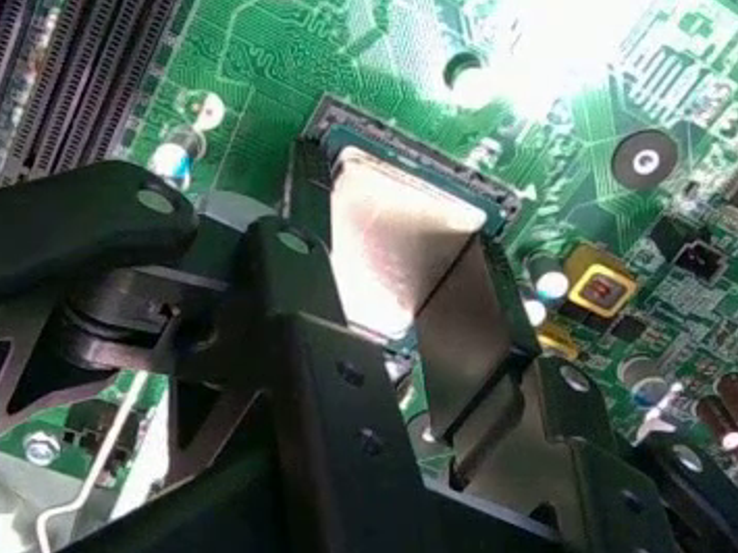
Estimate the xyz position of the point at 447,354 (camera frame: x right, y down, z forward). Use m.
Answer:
(0.014, 0.014, 0.148)

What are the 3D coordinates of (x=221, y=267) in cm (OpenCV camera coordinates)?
(-2.0, -0.1, 11.1)

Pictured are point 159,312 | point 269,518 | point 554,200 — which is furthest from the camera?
point 554,200

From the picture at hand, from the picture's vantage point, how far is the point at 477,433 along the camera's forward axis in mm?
129

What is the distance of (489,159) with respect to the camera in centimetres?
15.4

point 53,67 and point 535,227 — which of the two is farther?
point 535,227

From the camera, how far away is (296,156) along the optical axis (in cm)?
14.1

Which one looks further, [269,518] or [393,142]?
[393,142]

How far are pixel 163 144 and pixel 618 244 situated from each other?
0.090 m

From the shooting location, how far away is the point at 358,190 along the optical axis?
0.483ft

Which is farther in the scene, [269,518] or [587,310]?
[587,310]

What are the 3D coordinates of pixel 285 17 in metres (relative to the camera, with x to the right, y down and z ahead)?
(-0.014, -0.043, 0.137)

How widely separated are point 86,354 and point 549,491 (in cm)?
6.2

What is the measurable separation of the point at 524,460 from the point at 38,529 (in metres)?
0.146

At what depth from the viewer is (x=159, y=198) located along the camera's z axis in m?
0.108

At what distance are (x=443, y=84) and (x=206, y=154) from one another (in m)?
0.044

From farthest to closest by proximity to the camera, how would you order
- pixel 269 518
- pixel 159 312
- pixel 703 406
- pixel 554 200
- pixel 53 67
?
1. pixel 703 406
2. pixel 554 200
3. pixel 53 67
4. pixel 159 312
5. pixel 269 518

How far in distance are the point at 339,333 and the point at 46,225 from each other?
0.116ft

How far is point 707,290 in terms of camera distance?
0.172 m

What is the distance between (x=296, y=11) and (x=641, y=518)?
9.4cm

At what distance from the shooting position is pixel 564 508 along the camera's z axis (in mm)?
95

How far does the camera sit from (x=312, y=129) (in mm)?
146

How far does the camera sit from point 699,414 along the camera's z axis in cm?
18.8
